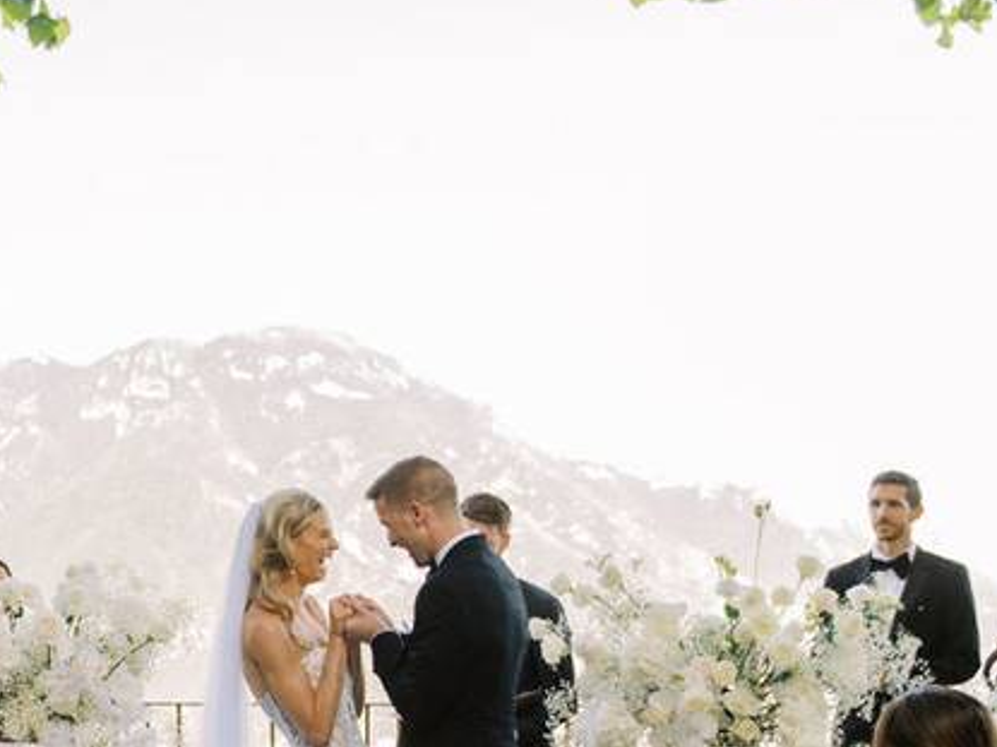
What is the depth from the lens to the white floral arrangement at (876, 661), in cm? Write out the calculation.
Edges: (869, 585), (869, 722)
Real size parallel to the image plane ≈ 34.2 cm
Size in pixels = 722 - 585 = 137 px
Focal length ≈ 1820 px
Depth = focal length · real size / size in pixels = 1820 · 34.2 / 137 = 454.3 cm
